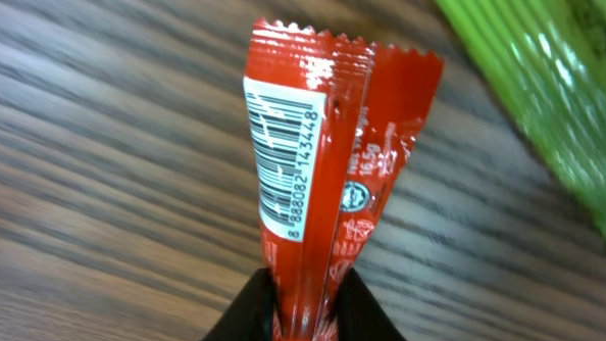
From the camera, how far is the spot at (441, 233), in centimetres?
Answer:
9.0 cm
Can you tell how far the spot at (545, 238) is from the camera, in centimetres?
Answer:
8.8 cm
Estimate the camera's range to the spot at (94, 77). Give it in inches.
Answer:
2.9 in
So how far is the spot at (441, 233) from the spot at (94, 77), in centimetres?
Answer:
9.3 cm
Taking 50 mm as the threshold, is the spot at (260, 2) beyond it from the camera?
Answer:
Yep
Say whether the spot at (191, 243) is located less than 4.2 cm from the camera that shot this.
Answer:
Nope
